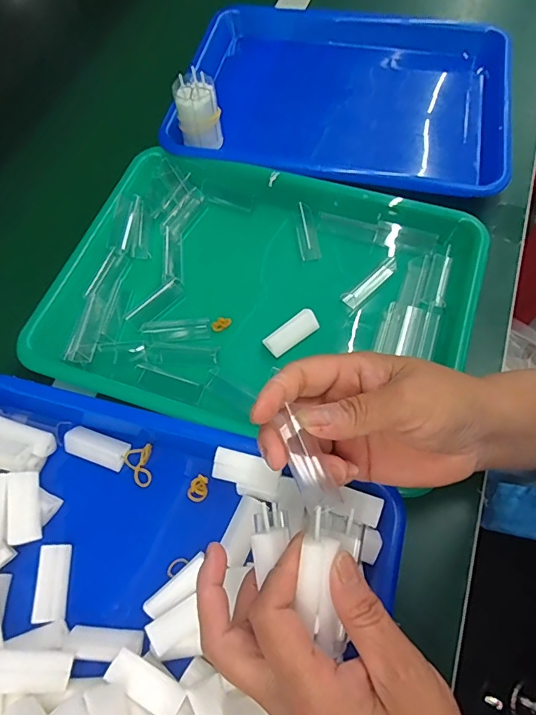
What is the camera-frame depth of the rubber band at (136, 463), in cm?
33.5
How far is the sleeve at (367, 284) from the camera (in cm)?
40.4
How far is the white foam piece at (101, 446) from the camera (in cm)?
33.9
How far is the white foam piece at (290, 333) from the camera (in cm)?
37.3
